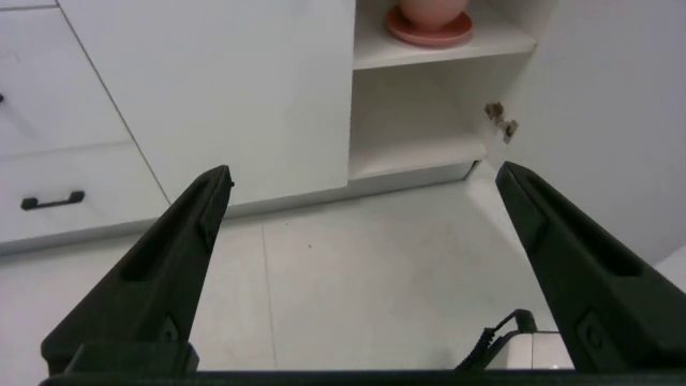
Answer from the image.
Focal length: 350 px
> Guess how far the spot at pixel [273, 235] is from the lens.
Looks like 82.3 cm.
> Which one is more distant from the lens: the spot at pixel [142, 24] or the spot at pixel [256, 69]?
The spot at pixel [256, 69], by depth.
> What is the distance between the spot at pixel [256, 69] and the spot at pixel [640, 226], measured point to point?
I get 67.4 cm.
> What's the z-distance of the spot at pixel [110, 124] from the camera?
The spot at pixel [110, 124] sits about 54.4 cm away.
